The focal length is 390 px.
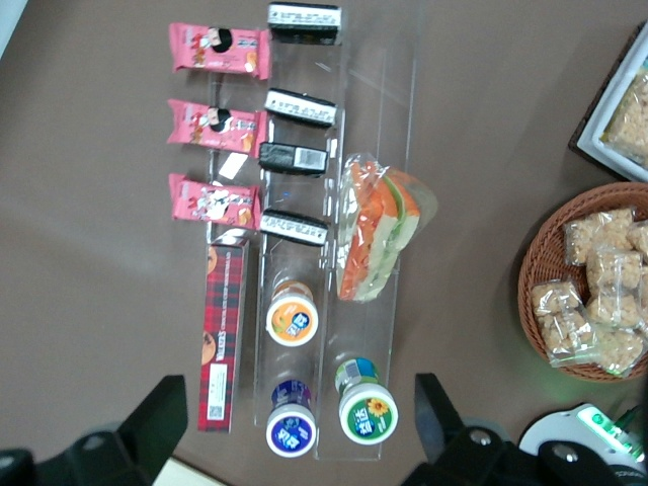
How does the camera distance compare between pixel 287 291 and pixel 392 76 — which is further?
pixel 392 76

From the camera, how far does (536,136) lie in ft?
1.884

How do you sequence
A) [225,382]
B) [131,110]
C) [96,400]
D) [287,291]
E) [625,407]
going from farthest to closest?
1. [625,407]
2. [96,400]
3. [131,110]
4. [225,382]
5. [287,291]

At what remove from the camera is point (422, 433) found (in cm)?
13.0

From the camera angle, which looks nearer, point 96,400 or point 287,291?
point 287,291

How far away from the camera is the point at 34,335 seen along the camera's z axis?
56.5 centimetres

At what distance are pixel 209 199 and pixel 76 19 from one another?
1.007 ft

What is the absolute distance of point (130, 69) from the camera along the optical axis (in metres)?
0.526

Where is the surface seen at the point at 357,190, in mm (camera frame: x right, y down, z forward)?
(26, -47, 347)

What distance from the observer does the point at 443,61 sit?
55.1cm

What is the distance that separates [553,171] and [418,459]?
50.2 centimetres

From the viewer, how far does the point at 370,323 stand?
1.947ft

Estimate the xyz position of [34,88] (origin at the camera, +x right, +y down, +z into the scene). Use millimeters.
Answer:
(-397, -210, 522)

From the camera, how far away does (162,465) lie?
120mm

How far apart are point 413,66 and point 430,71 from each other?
0.085 feet

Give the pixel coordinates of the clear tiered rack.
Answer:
(335, 233)

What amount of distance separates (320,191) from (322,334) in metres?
0.208

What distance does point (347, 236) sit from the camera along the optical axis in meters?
0.364
